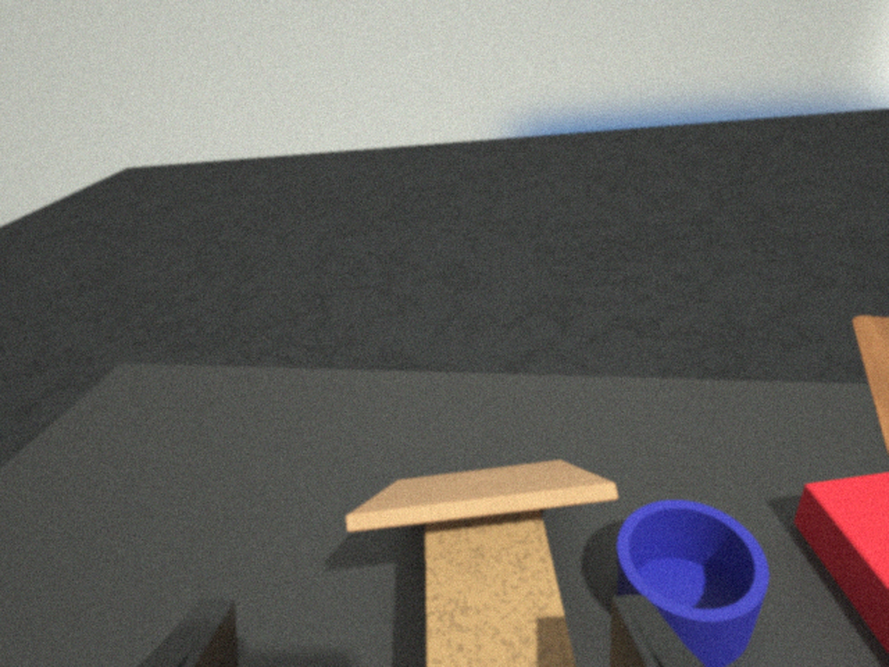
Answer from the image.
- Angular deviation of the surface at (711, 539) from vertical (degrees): 1
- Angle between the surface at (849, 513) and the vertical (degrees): 90
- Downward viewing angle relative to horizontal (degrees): 32
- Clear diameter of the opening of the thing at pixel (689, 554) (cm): 4.4
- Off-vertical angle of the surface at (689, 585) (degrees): 90
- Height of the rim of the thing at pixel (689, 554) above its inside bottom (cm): 3.2
